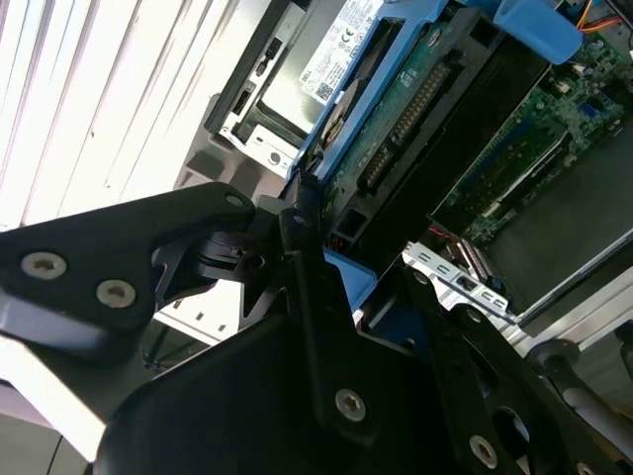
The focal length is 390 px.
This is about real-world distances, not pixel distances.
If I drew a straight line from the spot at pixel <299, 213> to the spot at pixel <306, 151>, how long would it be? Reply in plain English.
Going straight from the spot at pixel <299, 213> to the spot at pixel <306, 151> covers 88 millimetres.
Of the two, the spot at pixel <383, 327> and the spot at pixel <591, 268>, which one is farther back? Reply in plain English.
As for the spot at pixel <383, 327> and the spot at pixel <591, 268>, the farther away is the spot at pixel <591, 268>.
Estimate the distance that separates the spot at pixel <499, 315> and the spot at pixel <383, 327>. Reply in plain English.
Measured point to point, the spot at pixel <499, 315> and the spot at pixel <383, 327> are 294 millimetres apart.
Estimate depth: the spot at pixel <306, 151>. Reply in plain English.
The camera sees the spot at pixel <306, 151> at a depth of 205 millimetres.
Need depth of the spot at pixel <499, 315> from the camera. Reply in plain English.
Along the camera's viewing axis, the spot at pixel <499, 315> is 368 millimetres out.
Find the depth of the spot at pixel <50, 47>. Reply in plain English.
Along the camera's viewing axis, the spot at pixel <50, 47> is 423 millimetres out.
